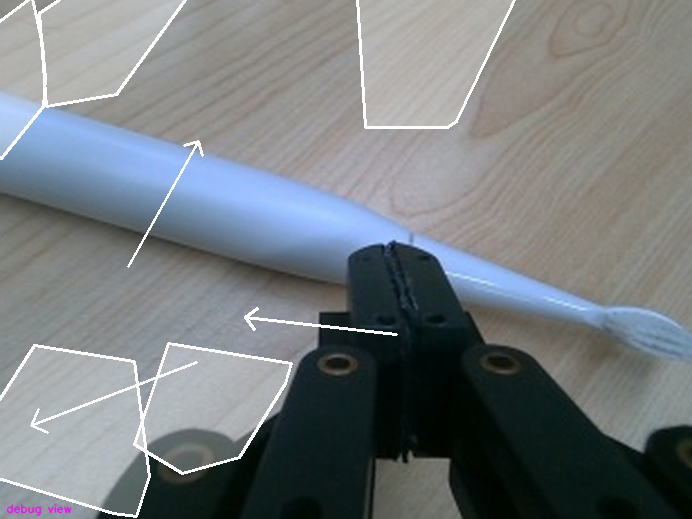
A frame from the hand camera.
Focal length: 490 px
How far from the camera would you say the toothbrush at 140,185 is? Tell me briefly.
It's about 121 millimetres away.
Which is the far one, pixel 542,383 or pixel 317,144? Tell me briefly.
Pixel 317,144, I'd say.
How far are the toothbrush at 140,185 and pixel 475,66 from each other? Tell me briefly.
About 128 millimetres.
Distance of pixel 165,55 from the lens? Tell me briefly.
Somewhere near 162 millimetres.
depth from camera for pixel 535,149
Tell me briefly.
171 millimetres from the camera.
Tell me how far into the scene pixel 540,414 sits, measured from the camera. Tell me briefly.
About 61 millimetres from the camera.
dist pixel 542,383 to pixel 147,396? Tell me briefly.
Just about 95 millimetres.
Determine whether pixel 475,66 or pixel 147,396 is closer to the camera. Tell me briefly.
Pixel 147,396 sits closer.
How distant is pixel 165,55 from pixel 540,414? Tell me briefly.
That's roughly 158 millimetres.
